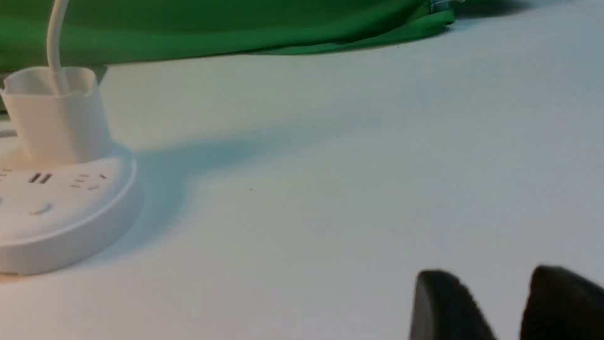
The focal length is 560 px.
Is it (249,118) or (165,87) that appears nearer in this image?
(249,118)

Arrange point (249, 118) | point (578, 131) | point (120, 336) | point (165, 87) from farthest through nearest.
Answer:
point (165, 87) → point (249, 118) → point (578, 131) → point (120, 336)

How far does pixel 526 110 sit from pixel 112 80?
0.409 m

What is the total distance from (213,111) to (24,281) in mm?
235

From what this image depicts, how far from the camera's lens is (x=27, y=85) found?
40.4 centimetres

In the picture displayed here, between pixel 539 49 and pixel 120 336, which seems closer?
pixel 120 336

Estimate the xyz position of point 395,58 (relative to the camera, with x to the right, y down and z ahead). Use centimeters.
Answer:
(9.9, -11.8, 60.4)

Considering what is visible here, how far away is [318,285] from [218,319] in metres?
0.062

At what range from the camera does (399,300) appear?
1.076ft

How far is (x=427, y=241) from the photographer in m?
0.369

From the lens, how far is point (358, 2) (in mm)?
621

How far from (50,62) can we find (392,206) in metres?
0.262

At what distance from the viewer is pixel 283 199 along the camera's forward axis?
1.344 ft

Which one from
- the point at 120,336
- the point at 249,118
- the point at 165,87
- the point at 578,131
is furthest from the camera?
the point at 165,87

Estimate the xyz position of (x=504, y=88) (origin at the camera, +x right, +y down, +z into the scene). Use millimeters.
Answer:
(186, -75, 533)

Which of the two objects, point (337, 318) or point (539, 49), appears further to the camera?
point (539, 49)

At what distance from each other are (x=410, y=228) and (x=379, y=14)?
12.89 inches

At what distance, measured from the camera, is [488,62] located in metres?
0.583

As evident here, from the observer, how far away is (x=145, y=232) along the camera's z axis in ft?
1.270

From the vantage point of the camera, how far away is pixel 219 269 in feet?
1.160

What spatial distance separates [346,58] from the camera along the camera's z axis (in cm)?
61.1

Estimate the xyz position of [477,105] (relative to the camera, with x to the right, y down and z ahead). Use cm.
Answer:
(15.5, -5.7, 51.1)

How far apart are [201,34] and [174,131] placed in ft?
0.550
